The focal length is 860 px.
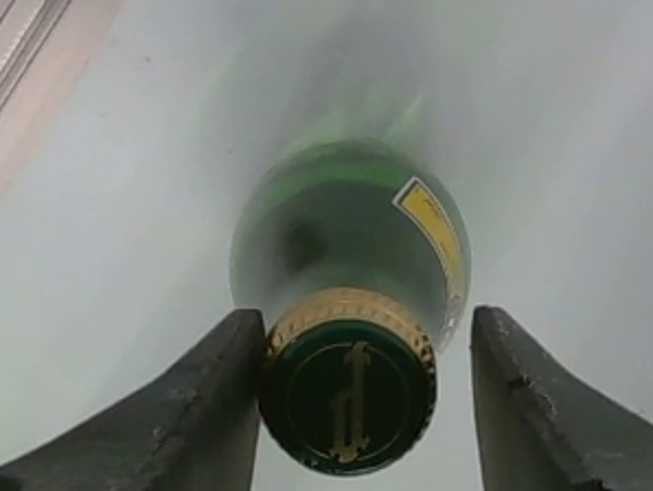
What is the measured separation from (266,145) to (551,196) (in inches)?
4.15

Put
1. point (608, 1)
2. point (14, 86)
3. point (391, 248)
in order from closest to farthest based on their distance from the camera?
point (391, 248)
point (608, 1)
point (14, 86)

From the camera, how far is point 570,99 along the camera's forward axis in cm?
30.3

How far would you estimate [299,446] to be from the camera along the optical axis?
13.0 cm

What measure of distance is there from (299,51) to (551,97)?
9.2cm

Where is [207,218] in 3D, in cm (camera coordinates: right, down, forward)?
(-4.3, -1.0, 31.5)

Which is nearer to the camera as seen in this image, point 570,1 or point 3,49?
point 570,1

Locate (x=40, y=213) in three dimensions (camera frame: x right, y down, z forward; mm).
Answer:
(-105, -12, 321)

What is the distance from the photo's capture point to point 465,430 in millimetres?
324

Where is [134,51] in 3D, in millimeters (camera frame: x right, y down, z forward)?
(-68, -69, 307)

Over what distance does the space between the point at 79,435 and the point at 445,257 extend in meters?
0.121

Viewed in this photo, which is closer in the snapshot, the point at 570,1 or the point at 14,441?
the point at 570,1

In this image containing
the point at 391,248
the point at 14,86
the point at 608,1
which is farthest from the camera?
the point at 14,86

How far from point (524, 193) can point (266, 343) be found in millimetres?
195

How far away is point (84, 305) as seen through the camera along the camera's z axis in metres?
0.323

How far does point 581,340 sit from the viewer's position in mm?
317

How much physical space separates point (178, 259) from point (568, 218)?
14.4 centimetres

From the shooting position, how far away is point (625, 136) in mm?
304

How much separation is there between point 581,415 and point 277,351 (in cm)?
5.1

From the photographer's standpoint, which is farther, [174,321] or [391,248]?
[174,321]

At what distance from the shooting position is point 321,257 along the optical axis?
0.532 ft

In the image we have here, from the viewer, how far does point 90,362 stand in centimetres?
32.6

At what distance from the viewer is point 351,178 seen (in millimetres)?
195
